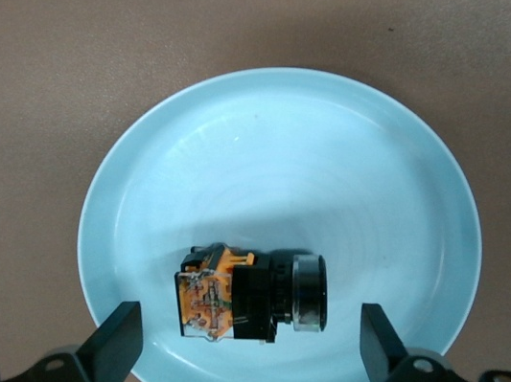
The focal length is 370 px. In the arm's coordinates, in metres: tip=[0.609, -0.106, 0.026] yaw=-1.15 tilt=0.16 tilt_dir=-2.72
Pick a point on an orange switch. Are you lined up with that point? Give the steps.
Orange switch: pixel (250, 291)
Going straight down, the gripper lands at: (251, 323)
Offset right in the picture ≈ 0.000 m
Offset up in the picture ≈ 0.014 m
Picture right, in the arm's axes = (cos(yaw), sin(yaw)) = (cos(-1.15), sin(-1.15)) = (0.408, -0.913)
Picture up, in the arm's axes = (-sin(yaw), cos(yaw)) = (0.913, 0.408)
Move = offset right × picture right + offset up × picture up = 0.000 × (0.408, -0.913) + 0.014 × (0.913, 0.408) = (0.013, 0.006) m
Goal = tip + move = (0.609, -0.106) + (0.013, 0.006) = (0.622, -0.100) m
Length of the move = √(0.013² + 0.006²) = 0.014 m
Lined up (within 0.02 m)? 0.014 < 0.02, so yes
